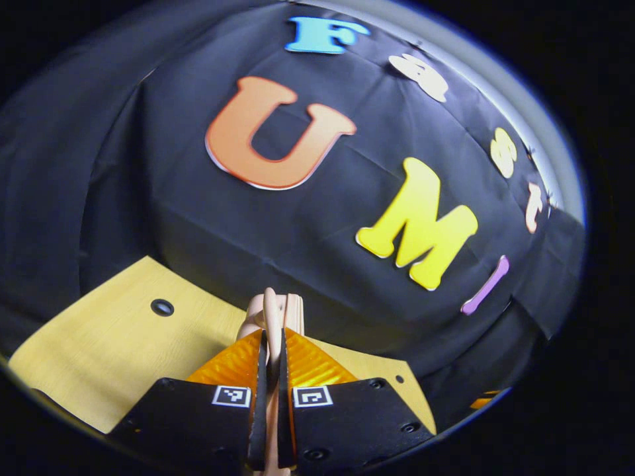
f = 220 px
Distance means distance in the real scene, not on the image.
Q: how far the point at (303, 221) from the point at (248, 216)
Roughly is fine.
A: In the real scene, the point at (303, 221) and the point at (248, 216) are separated by 12 cm, point to point.
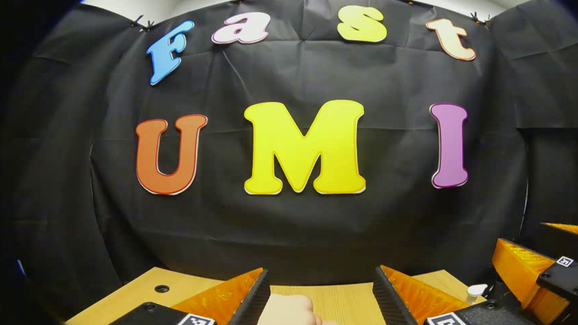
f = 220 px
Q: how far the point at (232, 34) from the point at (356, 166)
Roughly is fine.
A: In the real scene, the point at (232, 34) and the point at (356, 166) are separated by 67 cm, point to point.
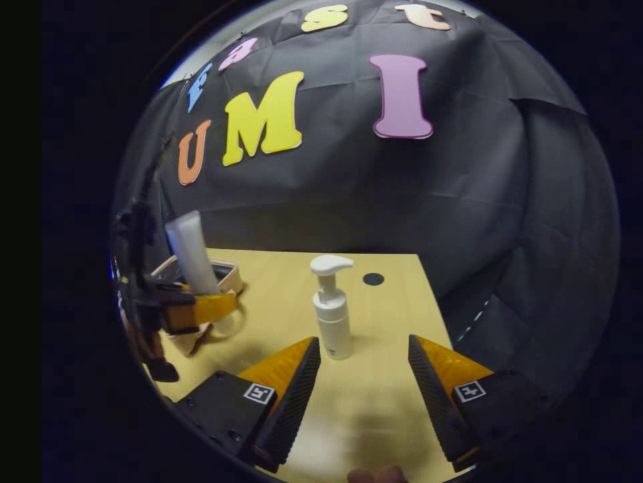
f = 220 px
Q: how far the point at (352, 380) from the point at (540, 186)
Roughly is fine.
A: In the real scene, the point at (352, 380) and the point at (540, 186) are separated by 86 cm, point to point.
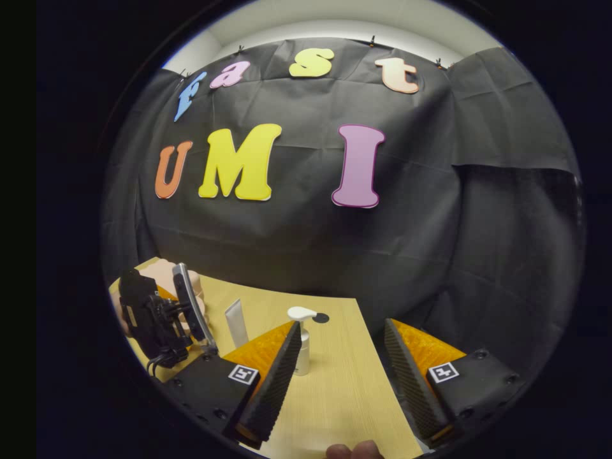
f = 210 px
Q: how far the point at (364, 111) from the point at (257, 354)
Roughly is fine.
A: In the real scene, the point at (364, 111) and the point at (257, 354) are separated by 88 cm, point to point.
